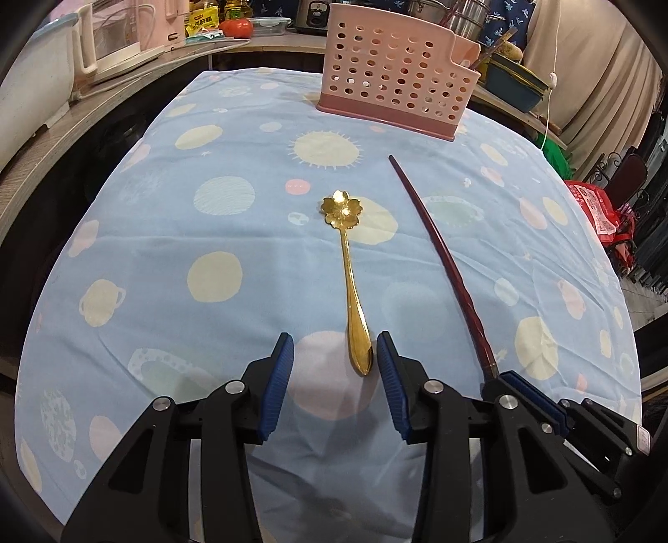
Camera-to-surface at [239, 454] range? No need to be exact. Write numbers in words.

Five centimetres

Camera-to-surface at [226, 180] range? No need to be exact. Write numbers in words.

Nineteen centimetres

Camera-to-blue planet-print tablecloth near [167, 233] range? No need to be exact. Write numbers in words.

Fifteen centimetres

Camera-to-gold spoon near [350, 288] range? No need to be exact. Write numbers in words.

Fifteen centimetres

